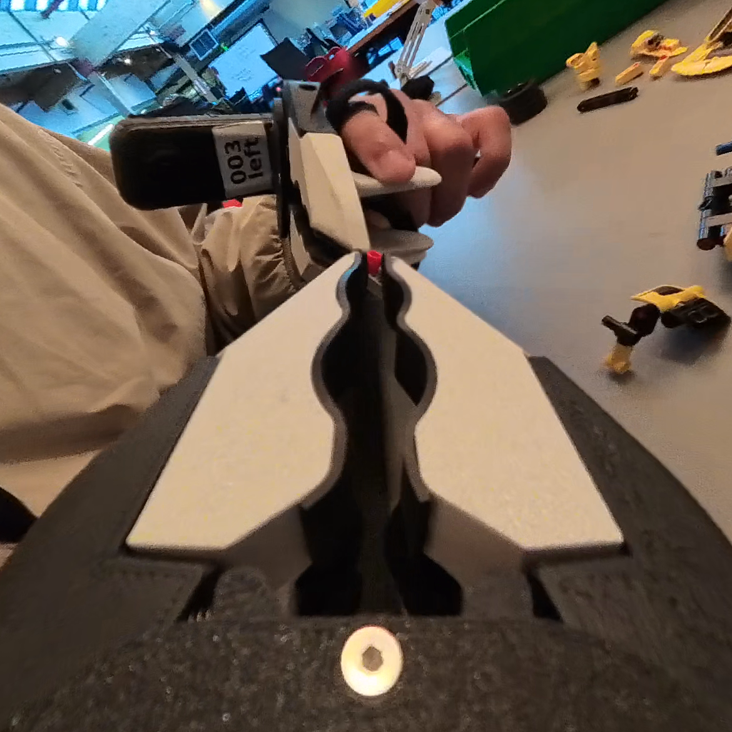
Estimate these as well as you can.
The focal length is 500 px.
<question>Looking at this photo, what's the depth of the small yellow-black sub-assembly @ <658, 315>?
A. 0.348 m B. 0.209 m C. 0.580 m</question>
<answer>B</answer>
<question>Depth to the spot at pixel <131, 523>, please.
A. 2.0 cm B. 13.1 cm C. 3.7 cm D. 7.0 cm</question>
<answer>D</answer>
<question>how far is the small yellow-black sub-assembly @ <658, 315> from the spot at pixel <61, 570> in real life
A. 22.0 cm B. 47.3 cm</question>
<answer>A</answer>
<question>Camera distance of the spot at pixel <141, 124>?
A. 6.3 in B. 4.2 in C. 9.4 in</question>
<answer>C</answer>
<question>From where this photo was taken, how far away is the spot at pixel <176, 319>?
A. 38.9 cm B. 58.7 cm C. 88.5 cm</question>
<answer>A</answer>
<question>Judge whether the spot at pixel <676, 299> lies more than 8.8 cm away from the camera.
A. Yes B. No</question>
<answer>A</answer>
